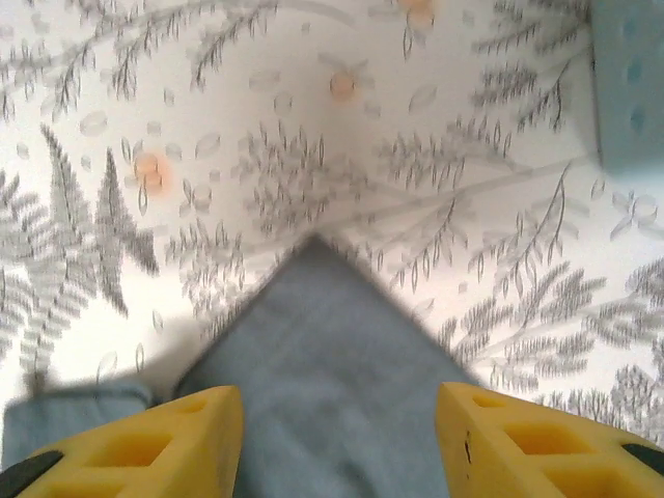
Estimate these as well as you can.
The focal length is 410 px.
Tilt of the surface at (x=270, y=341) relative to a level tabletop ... 0°
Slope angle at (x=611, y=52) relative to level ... 49°
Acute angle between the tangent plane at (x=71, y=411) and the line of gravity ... 89°
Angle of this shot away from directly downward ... 4°
